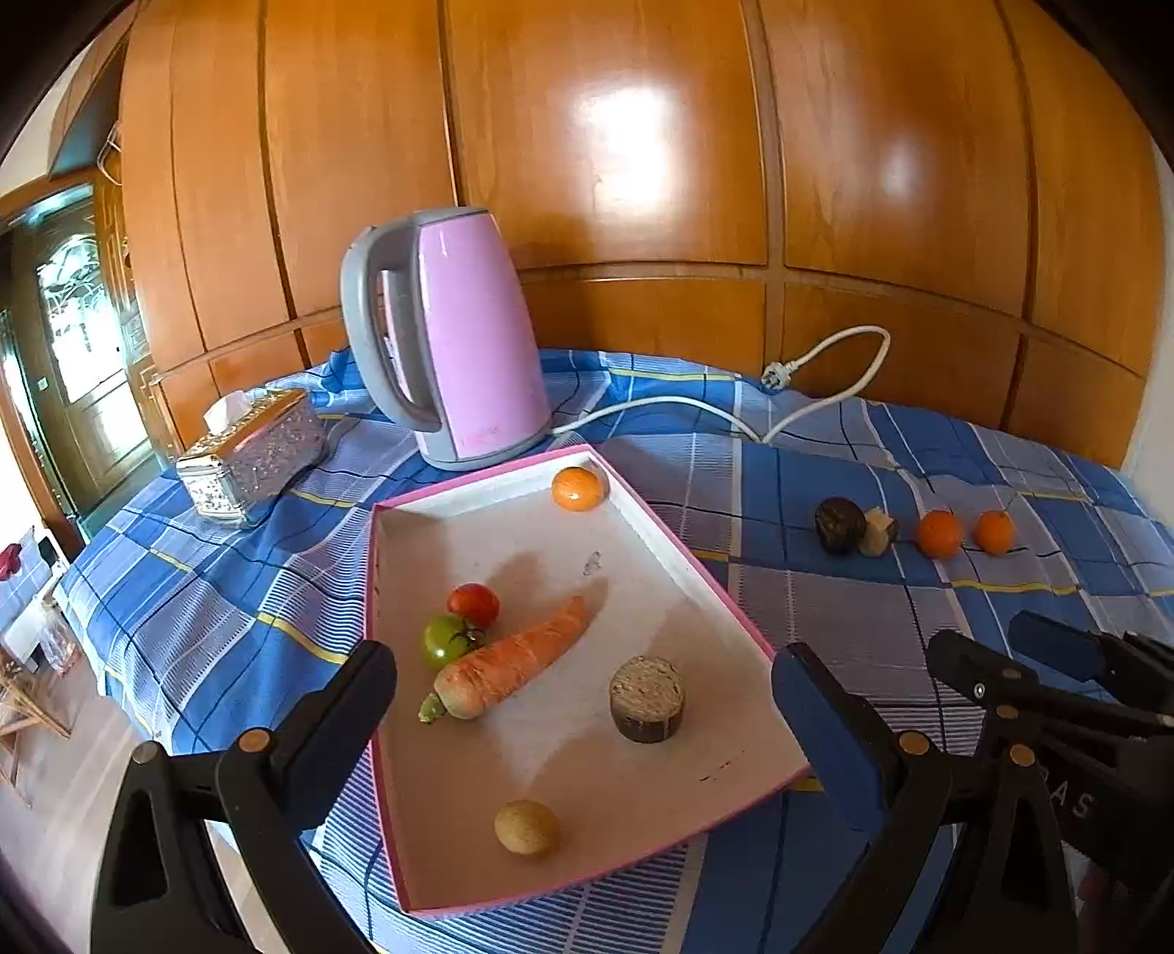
Q: If a photographer sorted just the pink kettle and the green tomato near [446, 639] into near and far layers, would the green tomato near [446, 639] go in the background or the foreground?
A. the foreground B. the background
A: A.
Q: First claim: the green tomato near [446, 639] is nearer the camera than the pink kettle. Second claim: the pink kettle is nearer the camera than the green tomato near [446, 639]. Which is false, the second claim or the first claim?
A. the first claim B. the second claim
A: B.
